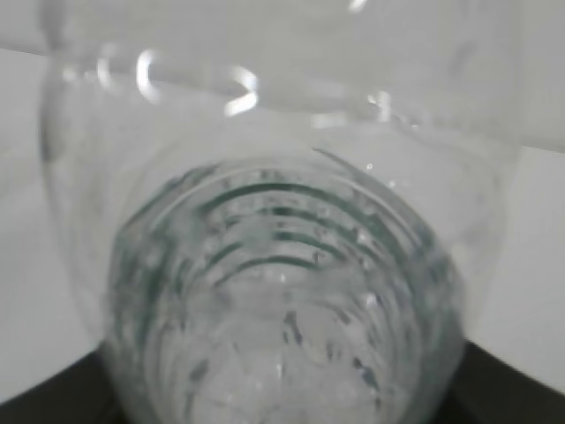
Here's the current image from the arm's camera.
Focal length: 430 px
> Work out whether the spot at (48, 269) or the spot at (451, 59) is the more distant one.
spot at (451, 59)
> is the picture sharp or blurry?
it's pretty blurry, especially around the edges of the object up close.
> how far between the spot at (65, 329) and the white table near (26, 177)
[mm] Number only.
195
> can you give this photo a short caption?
blurry close-up of a clear, ridged container
> Which is further off, the spot at (489, 143) or the spot at (35, 195)?
spot at (489, 143)
> what is distance of the white table near (26, 177) to the camera
[mm] Number only.
394
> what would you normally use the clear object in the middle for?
it looks like a container for holding something, most likely a drink.
